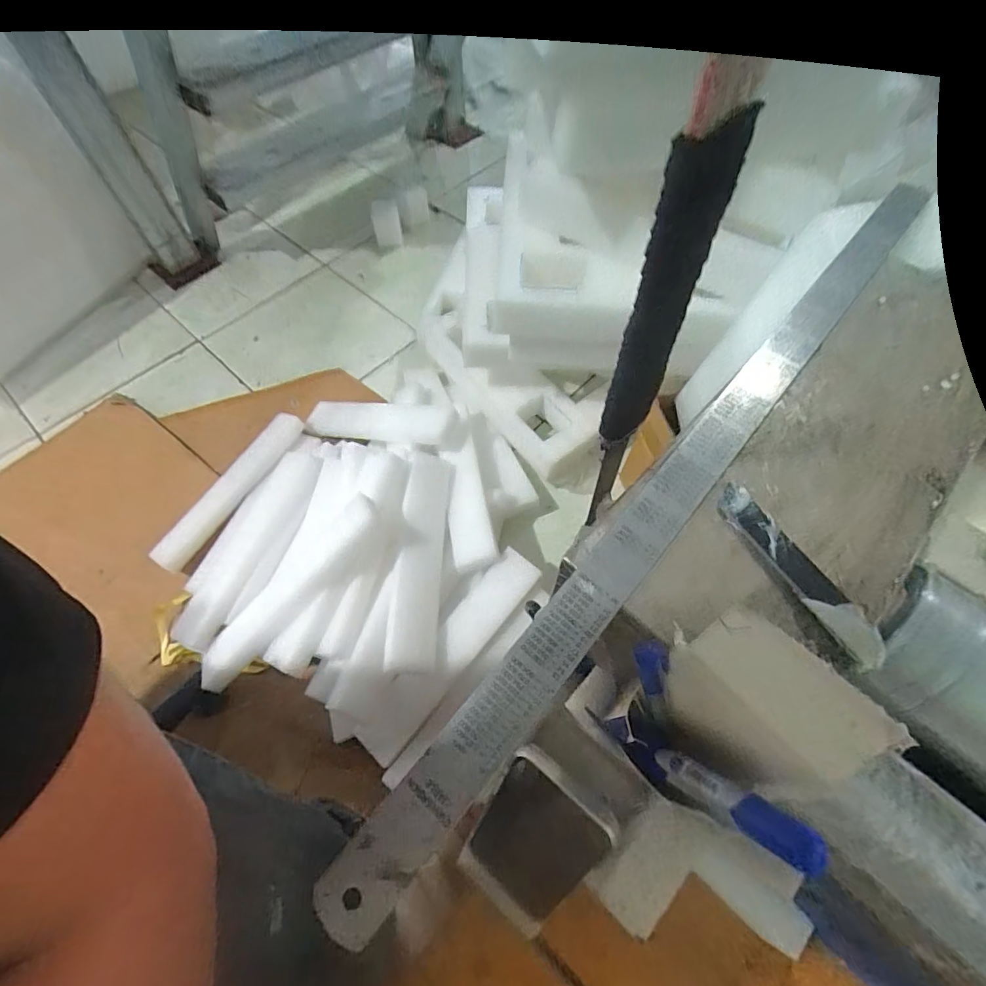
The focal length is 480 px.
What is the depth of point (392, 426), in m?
0.95
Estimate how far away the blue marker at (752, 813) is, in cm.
21.4
